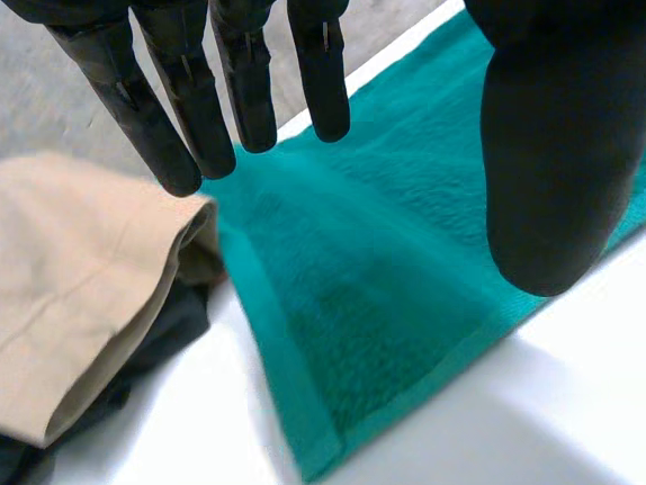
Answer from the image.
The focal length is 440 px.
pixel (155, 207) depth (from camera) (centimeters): 25
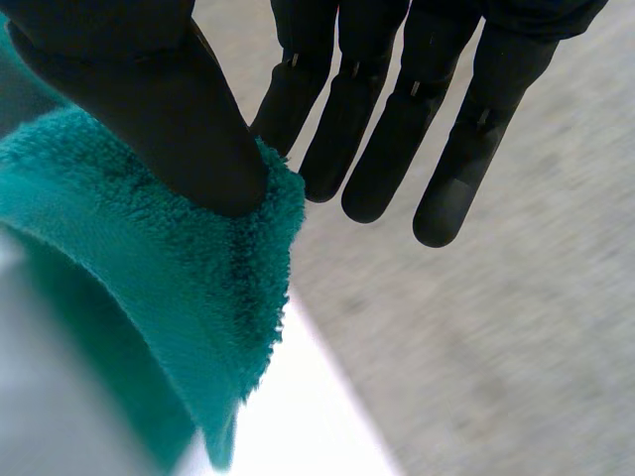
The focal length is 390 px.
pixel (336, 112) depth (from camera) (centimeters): 13
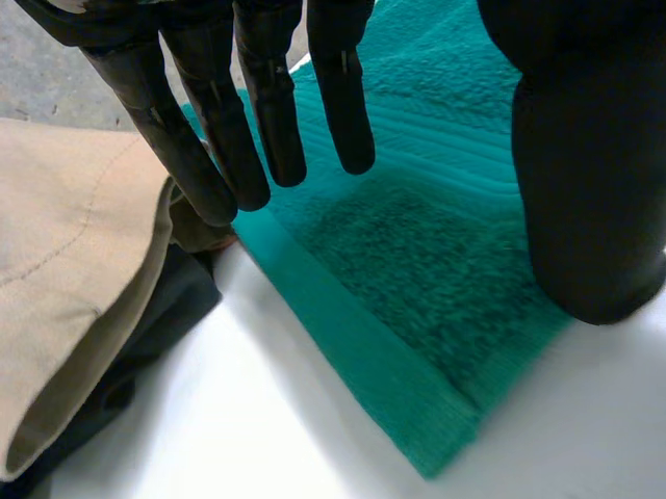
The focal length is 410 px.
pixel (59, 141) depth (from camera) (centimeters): 19
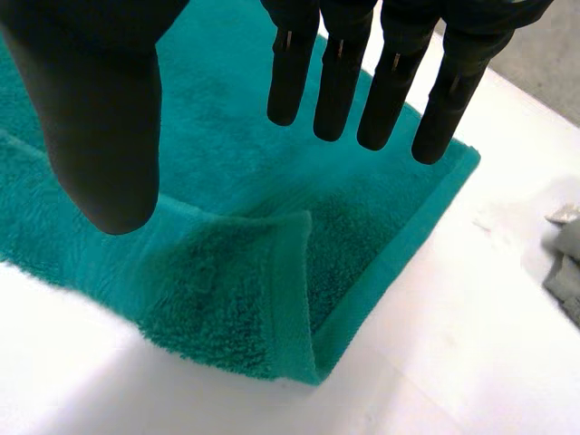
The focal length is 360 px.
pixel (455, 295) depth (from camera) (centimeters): 22
